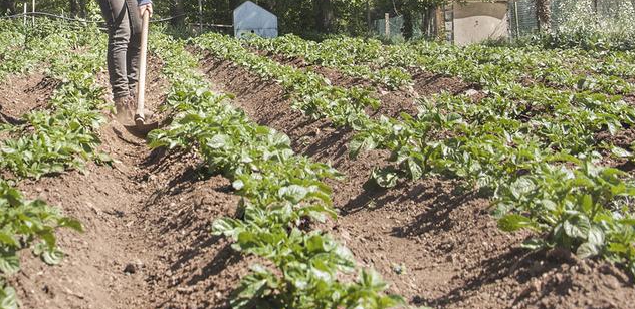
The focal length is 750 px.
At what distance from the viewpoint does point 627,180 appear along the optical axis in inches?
173

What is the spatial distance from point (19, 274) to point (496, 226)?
2.48 m

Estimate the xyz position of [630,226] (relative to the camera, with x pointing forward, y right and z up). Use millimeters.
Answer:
(3414, 1439, -330)

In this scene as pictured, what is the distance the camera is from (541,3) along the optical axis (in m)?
24.6

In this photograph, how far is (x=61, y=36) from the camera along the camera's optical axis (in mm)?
17473

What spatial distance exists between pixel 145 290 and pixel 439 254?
1.64 metres

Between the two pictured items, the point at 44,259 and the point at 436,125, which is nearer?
the point at 44,259

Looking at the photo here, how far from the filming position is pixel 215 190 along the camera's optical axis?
4.74 metres

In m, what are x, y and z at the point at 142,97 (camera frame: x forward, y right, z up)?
(6.73, -1.56, 0.51)

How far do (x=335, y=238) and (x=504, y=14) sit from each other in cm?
3071

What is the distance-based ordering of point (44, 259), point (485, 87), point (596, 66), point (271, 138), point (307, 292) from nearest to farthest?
point (307, 292) < point (44, 259) < point (271, 138) < point (485, 87) < point (596, 66)

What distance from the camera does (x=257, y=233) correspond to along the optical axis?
10.3 feet

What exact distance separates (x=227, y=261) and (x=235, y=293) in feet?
1.80

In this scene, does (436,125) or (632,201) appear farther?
(436,125)

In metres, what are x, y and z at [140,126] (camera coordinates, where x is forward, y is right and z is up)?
(6.99, -1.64, 0.26)

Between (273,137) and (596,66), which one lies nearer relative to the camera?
(273,137)

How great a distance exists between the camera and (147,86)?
11.4 meters

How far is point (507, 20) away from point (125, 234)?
27497 millimetres

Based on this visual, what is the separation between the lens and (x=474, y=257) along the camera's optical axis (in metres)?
4.04

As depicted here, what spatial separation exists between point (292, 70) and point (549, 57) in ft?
16.3

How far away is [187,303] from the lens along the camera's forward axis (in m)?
3.39

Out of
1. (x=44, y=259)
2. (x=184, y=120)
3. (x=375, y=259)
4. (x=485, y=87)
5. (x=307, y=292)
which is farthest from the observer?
(x=485, y=87)

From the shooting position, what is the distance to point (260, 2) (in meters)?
41.3
